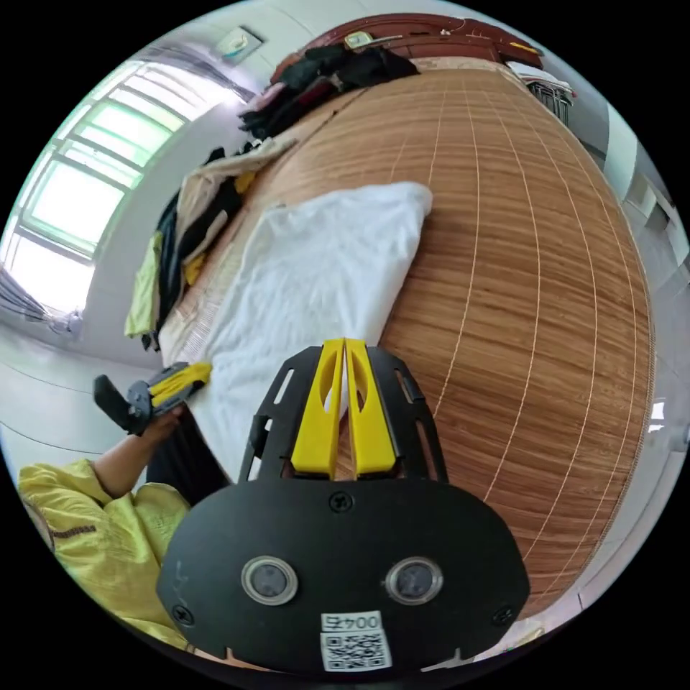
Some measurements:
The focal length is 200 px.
**what is distance of the point at (490,274) to the camera
Round it. Reply in plain English.**
The range from the camera to the point at (490,274) is 0.16 m.

**What's the z-distance of the point at (362,216) from the camera? Round it. Reply in plain English.**
Relative to the camera, the point at (362,216) sits at a depth of 0.22 m.

**What is the distance between the camera and the point at (221,430)? Round it. Reply in plain English.**
The point at (221,430) appears at a camera distance of 0.23 m.

